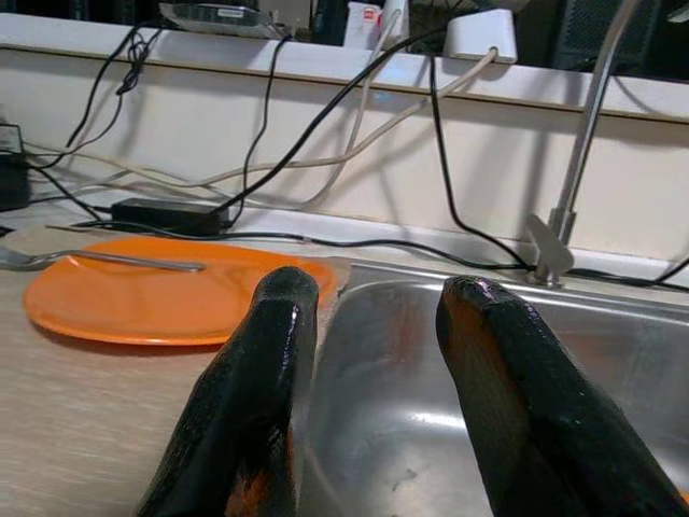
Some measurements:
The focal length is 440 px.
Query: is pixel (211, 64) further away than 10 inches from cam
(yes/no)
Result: Yes
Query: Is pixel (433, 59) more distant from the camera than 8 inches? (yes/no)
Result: Yes
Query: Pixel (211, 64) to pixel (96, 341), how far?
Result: 15.1 inches
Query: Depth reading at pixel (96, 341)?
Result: 10.3 inches
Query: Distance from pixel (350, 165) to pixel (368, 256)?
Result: 4.8 inches
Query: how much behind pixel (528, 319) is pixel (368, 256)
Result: 18.0 inches
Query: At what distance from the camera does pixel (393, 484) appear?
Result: 16.5 inches
